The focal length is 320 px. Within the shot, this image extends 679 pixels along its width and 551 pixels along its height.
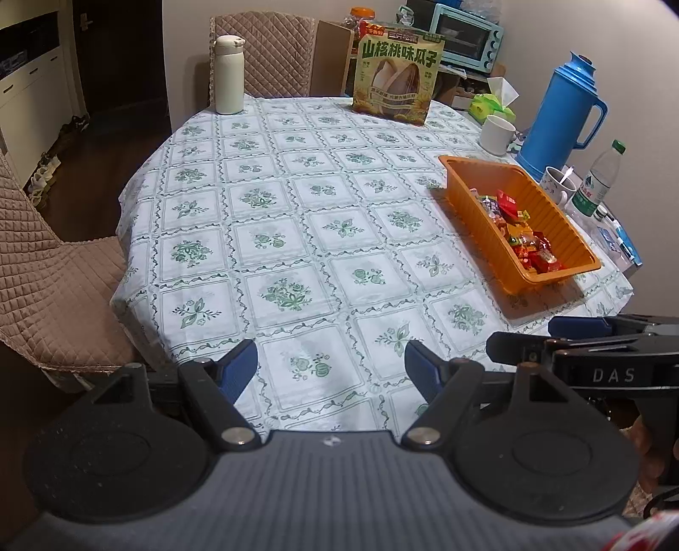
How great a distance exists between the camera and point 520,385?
0.073m

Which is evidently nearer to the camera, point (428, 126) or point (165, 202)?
point (165, 202)

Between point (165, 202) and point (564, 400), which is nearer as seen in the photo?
point (564, 400)

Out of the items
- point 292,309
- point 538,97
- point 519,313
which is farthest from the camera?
point 538,97

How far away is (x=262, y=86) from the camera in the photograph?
1171 mm

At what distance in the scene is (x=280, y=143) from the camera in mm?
568

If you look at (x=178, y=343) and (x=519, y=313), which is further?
(x=519, y=313)

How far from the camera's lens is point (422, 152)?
0.625 meters

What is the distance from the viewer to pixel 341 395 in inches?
11.07

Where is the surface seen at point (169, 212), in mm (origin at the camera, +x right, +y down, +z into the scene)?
(-233, -80, 409)

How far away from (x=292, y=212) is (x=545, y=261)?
39.4 centimetres

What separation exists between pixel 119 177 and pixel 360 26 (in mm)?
1724

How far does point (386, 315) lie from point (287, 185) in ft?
0.848

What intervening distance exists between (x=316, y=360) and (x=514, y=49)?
1733 mm

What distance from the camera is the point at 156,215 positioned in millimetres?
404

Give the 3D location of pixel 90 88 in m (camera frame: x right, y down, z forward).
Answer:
(-2.271, -1.699, 1.956)

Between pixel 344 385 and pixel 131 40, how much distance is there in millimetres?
3112

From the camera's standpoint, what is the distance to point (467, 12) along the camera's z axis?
1044mm

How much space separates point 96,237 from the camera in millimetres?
1282

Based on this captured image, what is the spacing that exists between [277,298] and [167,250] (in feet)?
0.531

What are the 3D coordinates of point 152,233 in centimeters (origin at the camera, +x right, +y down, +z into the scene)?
(-24.3, -4.8, 38.2)

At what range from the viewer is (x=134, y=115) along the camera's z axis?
84.01 inches

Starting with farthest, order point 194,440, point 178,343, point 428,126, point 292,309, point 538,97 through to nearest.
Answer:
point 538,97 > point 428,126 > point 292,309 > point 178,343 > point 194,440
